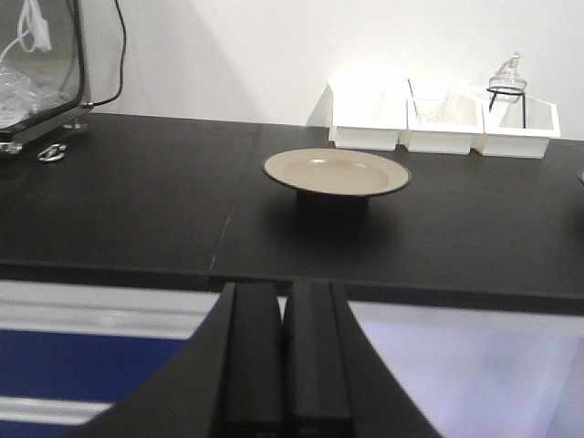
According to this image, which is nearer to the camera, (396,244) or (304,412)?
(304,412)

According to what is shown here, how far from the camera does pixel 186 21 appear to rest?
110.3cm

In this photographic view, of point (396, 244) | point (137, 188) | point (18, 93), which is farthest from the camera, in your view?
point (18, 93)

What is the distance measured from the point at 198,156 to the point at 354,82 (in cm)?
48.3

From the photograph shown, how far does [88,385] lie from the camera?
580 millimetres

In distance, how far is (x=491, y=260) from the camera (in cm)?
54.8

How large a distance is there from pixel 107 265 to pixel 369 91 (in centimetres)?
83.4

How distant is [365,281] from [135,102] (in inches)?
35.37

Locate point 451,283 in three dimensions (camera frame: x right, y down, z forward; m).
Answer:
(0.186, 0.090, 0.497)

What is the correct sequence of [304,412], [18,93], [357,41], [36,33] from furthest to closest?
[357,41], [36,33], [18,93], [304,412]

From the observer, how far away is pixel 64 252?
1.717 ft

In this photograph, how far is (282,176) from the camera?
0.661 meters

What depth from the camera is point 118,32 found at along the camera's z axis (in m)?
1.115

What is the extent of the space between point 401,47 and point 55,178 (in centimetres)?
82.4

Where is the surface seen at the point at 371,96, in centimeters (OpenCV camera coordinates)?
(23.0, -26.2, 114.2)

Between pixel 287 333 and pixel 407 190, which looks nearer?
pixel 287 333

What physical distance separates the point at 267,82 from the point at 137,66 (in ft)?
1.080

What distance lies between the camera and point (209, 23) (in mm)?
1103

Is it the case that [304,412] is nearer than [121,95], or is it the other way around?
[304,412]

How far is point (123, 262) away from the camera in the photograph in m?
0.507

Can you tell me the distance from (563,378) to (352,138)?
0.584 metres

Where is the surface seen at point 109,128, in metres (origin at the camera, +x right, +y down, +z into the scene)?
(-0.390, -0.166, 1.047)

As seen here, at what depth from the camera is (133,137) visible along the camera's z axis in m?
0.985
